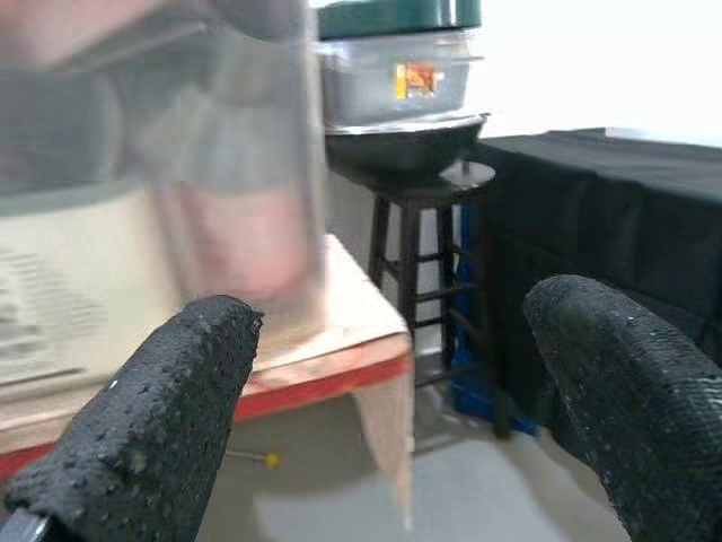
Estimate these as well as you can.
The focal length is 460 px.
**Between pixel (23, 32) and pixel (214, 392), what's closest to the camera?
A: pixel (23, 32) B: pixel (214, 392)**
B: pixel (214, 392)

**farther from camera: pixel (367, 335) or pixel (619, 491)?
A: pixel (619, 491) B: pixel (367, 335)**
B: pixel (367, 335)

**Is pixel (241, 147) less than 200 millimeters away from where the picture was taken?
A: No B: Yes**
A: No

